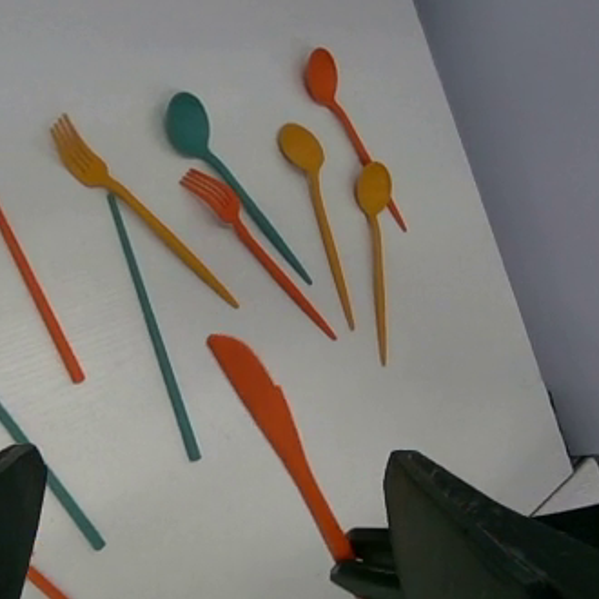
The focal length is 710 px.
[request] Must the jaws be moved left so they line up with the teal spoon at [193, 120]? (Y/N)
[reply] Y
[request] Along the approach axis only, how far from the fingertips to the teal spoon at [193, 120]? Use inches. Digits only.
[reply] 15.1
